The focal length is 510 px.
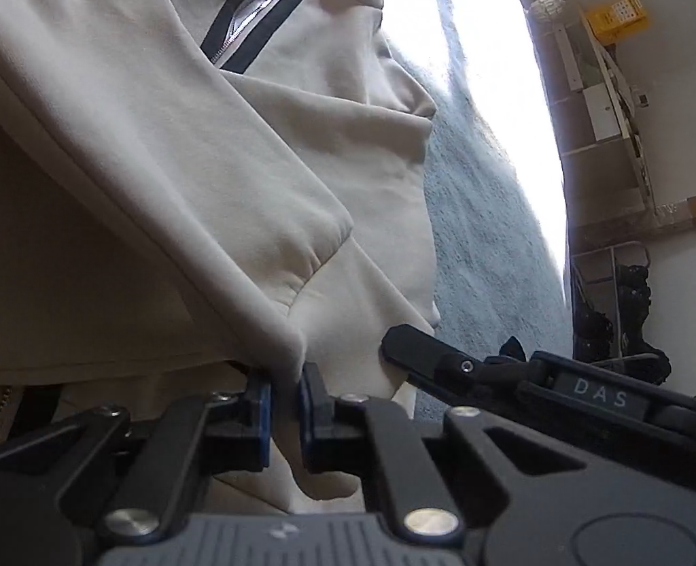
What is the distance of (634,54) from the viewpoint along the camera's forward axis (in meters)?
1.920

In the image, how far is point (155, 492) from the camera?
0.064 metres

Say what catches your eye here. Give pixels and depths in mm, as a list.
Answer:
- yellow box (618, 15): 1712 mm

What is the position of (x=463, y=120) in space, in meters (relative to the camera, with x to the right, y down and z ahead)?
(0.151, -0.204, 0.611)

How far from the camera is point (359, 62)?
40.7cm

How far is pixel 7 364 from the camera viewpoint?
0.526ft

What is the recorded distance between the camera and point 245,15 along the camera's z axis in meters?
0.318

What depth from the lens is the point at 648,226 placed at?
1775 mm

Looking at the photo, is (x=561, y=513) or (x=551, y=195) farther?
(x=551, y=195)

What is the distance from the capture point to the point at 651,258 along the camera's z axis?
1761 millimetres

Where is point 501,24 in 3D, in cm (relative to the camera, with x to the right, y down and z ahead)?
(35.5, -56.0, 97.8)

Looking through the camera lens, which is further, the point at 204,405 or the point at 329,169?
the point at 329,169

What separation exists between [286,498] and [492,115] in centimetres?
64.8

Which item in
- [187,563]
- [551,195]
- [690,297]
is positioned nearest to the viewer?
[187,563]

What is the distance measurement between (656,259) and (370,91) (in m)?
1.794

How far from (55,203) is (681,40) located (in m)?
2.608

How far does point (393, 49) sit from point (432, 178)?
147 millimetres

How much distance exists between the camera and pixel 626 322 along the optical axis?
1.606m
